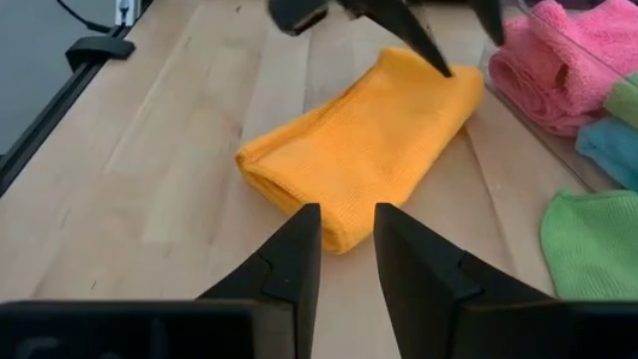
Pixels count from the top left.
end effector lateral offset to the green towel located at (621, 251): right 17.4 cm
in-plane offset from the tool axis to the pink towel located at (547, 71): right 16.5 cm, up 0.9 cm
lens-to-pink towel located at (547, 71) distance: 29.2 cm
the green towel located at (621, 251) camera range: 23.2 cm
Wrist image vertical direction from the gripper axis for the green towel located at (621, 251): down
